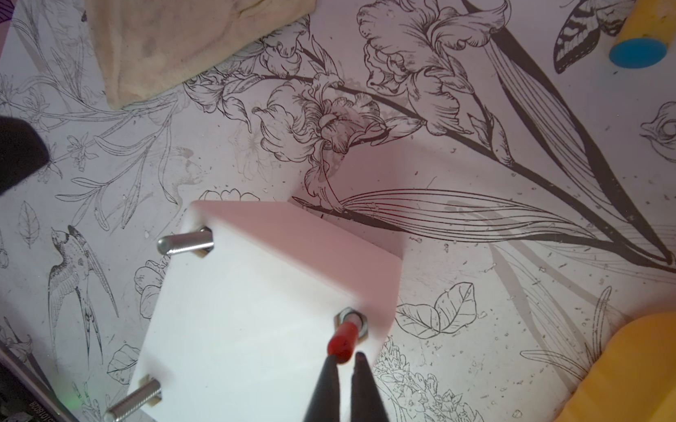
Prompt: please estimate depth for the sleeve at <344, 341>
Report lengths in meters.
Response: 0.098

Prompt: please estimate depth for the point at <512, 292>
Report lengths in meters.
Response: 0.196

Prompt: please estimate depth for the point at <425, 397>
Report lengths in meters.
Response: 0.212

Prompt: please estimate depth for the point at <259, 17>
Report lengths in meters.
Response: 0.231

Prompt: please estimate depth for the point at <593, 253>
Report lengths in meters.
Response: 0.182

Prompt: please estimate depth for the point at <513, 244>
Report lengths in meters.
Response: 0.195

